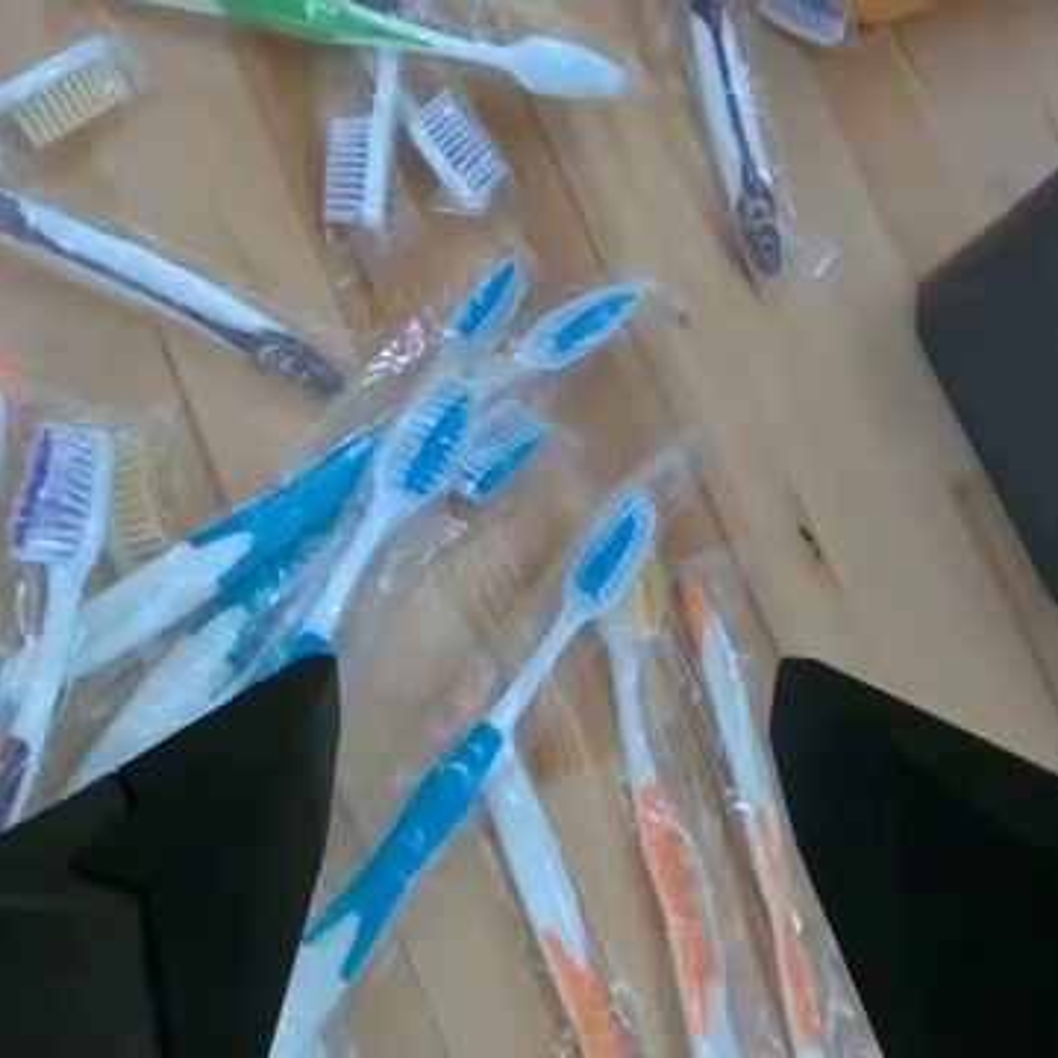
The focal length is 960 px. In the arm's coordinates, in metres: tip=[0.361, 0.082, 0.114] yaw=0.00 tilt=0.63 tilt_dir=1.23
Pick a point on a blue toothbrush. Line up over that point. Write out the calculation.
Blue toothbrush: at (601, 574)
Spot straight below the gripper: (390, 725)
Gap right in the picture ~ 0.046 m
Gap up in the picture ~ 0.034 m
Picture right, in the arm's axes = (cos(yaw), sin(yaw)) = (cos(0.00), sin(0.00)) = (1.000, 0.000)
Picture up, in the arm's axes = (-sin(yaw), cos(yaw)) = (0.000, 1.000)
Move = gap right * picture right + gap up * picture up = 0.046 * (1.000, 0.000) + 0.034 * (0.000, 1.000) = (0.046, 0.034) m
Goal = tip + move = (0.361, 0.082) + (0.046, 0.034) = (0.407, 0.116) m
Length of the move = sqrt(0.046**2 + 0.034**2) = 0.057 m
Already lined up (within 0.02 m)? 0.057 >= 0.02, so no
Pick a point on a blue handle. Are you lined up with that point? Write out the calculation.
Blue handle: at (439, 809)
Spot straight below the gripper: (390, 725)
Gap right in the picture ~ 0.009 m
Gap up in the picture ~ -0.019 m
Picture right, in the arm's axes = (cos(yaw), sin(yaw)) = (cos(0.00), sin(0.00)) = (1.000, 0.000)
Picture up, in the arm's axes = (-sin(yaw), cos(yaw)) = (0.000, 1.000)
Move = gap right * picture right + gap up * picture up = 0.009 * (1.000, 0.000) + (-0.019) * (0.000, 1.000) = (0.009, -0.019) m
Goal = tip + move = (0.361, 0.082) + (0.009, -0.019) = (0.370, 0.063) m
Length of the move = sqrt(0.009**2 + (-0.019)**2) = 0.021 m
Lined up (within 0.02 m)? 0.021 >= 0.02, so no
